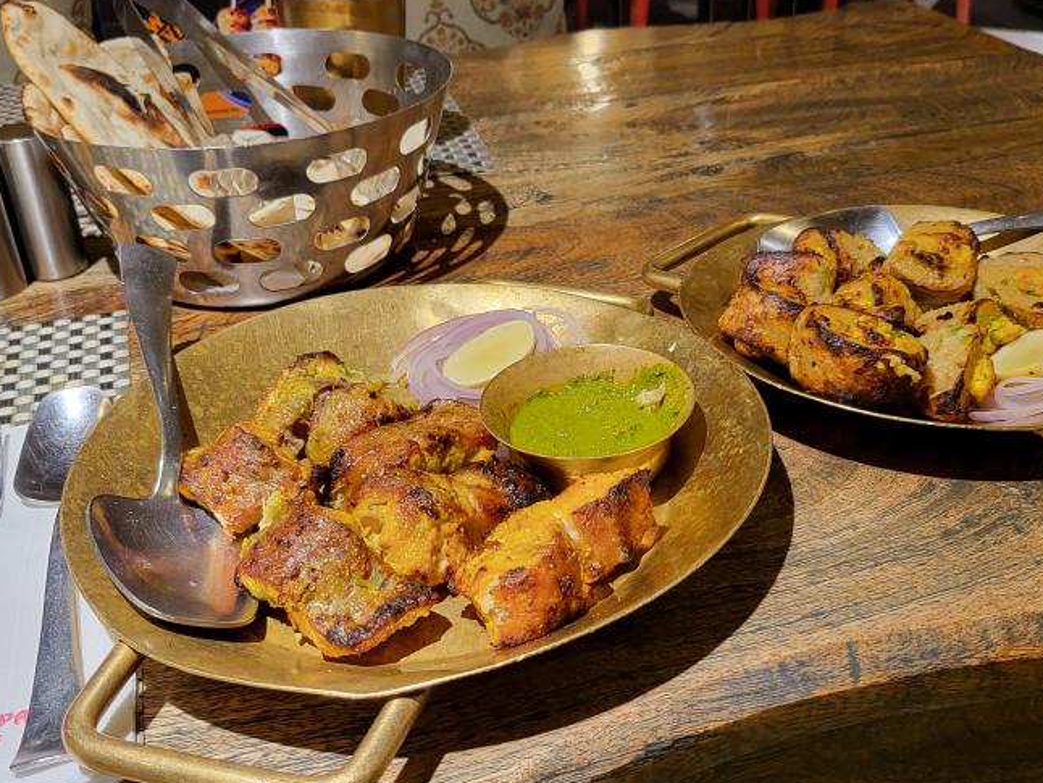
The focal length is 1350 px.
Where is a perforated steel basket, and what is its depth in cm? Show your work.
Position in the image: (281, 181)
Edges: (117, 241), (443, 99)
Size in pixels = √((443 - 117)² + (241 - 99)²) = 356 px
True size ≈ 15.8 cm
Depth = focal length · true size / size in pixels = 1350 · 15.8 / 356 = 59.9 cm
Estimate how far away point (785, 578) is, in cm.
46.2
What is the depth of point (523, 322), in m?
0.534
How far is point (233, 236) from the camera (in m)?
0.585
